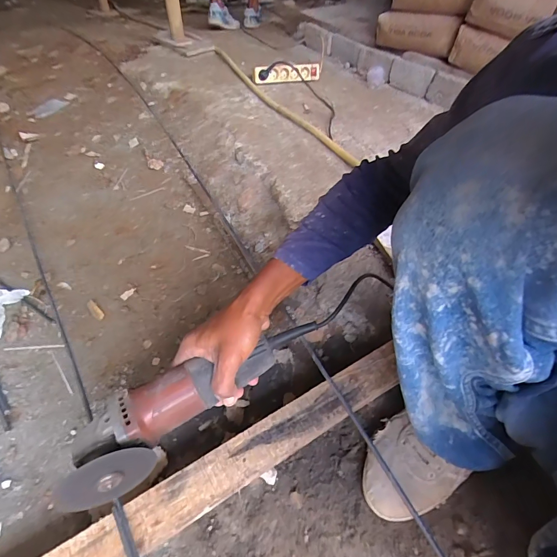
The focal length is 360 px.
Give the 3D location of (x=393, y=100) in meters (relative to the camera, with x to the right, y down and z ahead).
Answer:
(0.422, -0.653, 1.311)

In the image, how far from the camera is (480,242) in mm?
194

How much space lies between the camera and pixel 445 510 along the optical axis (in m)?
0.477

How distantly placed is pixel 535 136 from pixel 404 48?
143.5 cm

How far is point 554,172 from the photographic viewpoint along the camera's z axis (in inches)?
6.75

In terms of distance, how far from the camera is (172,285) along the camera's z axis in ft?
2.500

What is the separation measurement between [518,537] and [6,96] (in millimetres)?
1907

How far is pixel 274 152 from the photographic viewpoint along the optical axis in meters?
0.986

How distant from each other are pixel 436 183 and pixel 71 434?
603 millimetres

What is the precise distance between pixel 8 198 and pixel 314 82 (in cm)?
113.3

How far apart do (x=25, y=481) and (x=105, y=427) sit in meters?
0.241

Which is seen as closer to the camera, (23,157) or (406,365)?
(406,365)

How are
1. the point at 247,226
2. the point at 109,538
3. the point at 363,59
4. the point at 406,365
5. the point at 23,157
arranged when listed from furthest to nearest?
the point at 363,59 > the point at 23,157 > the point at 247,226 > the point at 109,538 > the point at 406,365

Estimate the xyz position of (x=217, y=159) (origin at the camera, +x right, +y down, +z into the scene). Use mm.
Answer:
(-178, -348, 1033)

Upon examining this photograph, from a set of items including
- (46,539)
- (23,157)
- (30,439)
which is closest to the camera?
(46,539)

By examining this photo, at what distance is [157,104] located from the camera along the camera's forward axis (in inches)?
50.47

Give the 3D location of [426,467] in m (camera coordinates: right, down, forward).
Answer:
(0.189, 0.243, 0.460)

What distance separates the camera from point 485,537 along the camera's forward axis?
45.9 centimetres

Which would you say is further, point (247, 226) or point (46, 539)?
point (247, 226)

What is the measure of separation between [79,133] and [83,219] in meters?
0.491

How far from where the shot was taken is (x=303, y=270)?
1.471 ft

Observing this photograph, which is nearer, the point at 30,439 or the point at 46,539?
the point at 46,539

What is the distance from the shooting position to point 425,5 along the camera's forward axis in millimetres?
1200
